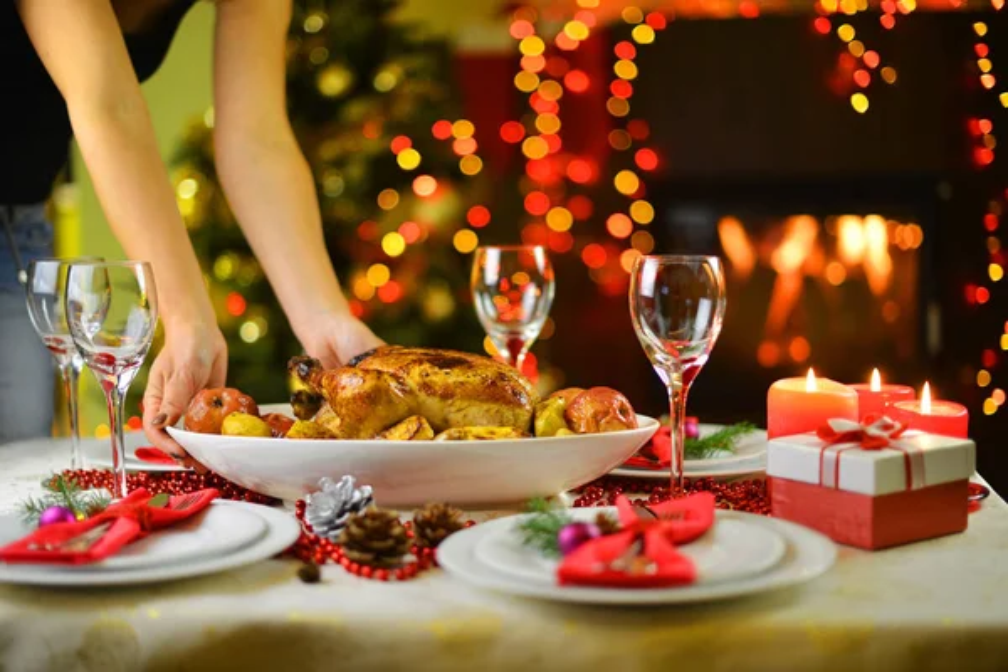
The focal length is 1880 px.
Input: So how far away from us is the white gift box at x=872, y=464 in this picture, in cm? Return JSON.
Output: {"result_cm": 141.5}
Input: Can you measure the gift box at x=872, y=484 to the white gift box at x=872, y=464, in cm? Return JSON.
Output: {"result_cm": 1.8}
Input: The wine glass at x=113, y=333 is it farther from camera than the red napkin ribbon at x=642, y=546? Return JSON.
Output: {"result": true}
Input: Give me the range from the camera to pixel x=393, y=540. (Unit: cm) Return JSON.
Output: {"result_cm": 139.8}
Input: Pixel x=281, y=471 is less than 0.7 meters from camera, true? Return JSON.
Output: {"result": false}
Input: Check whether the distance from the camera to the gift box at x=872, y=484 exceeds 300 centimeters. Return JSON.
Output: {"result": false}
